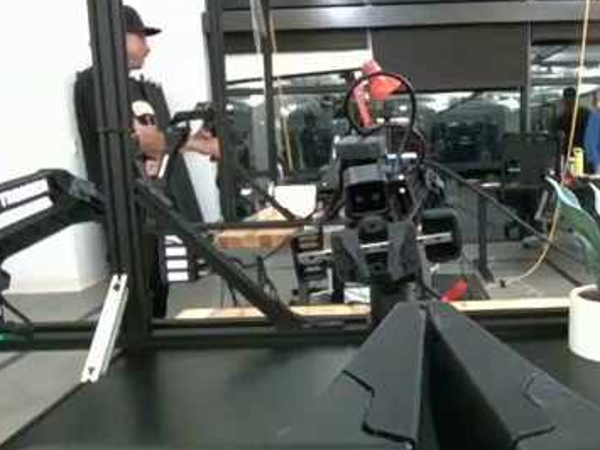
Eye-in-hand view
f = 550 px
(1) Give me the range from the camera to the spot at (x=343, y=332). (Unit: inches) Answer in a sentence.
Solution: The estimated depth of the spot at (x=343, y=332) from the camera is 29.7 in.
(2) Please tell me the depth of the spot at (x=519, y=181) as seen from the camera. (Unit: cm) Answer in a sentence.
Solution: Seen from the camera, the spot at (x=519, y=181) lies at a depth of 381.5 cm.
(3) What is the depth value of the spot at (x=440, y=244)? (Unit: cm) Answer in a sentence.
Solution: The spot at (x=440, y=244) has a depth from the camera of 60.2 cm.
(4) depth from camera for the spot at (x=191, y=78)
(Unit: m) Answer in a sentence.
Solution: The distance from the camera to the spot at (x=191, y=78) is 3.777 m.
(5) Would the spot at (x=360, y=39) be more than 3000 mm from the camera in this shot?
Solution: yes
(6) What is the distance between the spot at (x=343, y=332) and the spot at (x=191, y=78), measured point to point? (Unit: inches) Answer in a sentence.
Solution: The estimated distance from the spot at (x=191, y=78) to the spot at (x=343, y=332) is 130.2 in.
